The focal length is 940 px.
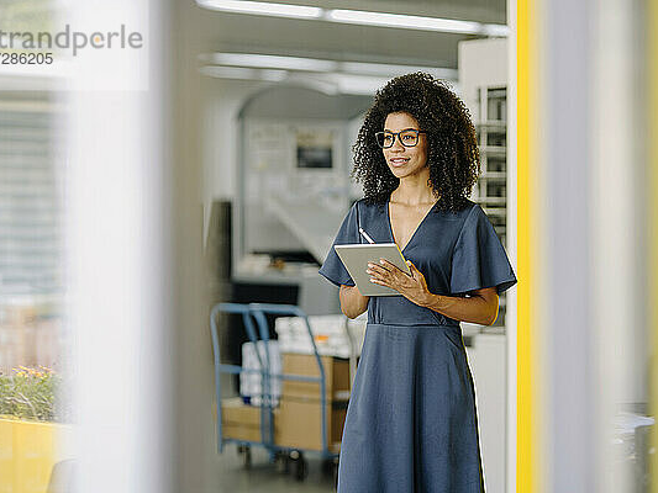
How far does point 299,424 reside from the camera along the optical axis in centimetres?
351

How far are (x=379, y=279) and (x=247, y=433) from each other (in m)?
0.88

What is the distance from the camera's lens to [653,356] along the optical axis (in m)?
3.27

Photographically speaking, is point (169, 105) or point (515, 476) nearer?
point (169, 105)

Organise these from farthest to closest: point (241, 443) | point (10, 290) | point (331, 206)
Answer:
point (331, 206) > point (241, 443) > point (10, 290)

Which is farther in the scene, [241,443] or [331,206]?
[331,206]

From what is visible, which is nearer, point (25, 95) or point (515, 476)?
point (25, 95)

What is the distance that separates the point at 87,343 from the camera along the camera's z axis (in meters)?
2.53

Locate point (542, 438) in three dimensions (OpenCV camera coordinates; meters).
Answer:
(0.72, 0.65, 3.17)

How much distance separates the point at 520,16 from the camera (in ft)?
10.4

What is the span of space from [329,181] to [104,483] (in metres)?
1.55

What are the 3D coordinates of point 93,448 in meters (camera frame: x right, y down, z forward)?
(-0.63, 0.54, 2.53)

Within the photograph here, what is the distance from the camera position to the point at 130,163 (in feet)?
8.33

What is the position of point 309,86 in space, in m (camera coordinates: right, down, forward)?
(-0.07, -0.58, 3.42)

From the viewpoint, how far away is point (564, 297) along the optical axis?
3155 mm

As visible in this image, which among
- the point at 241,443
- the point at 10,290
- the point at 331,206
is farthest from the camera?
the point at 331,206

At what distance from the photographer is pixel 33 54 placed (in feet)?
8.14

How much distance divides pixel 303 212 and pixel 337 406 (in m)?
0.76

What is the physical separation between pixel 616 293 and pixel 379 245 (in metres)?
1.18

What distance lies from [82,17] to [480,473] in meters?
1.66

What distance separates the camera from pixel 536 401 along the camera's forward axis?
3.18m

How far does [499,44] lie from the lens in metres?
3.49

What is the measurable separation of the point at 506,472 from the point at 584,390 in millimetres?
544
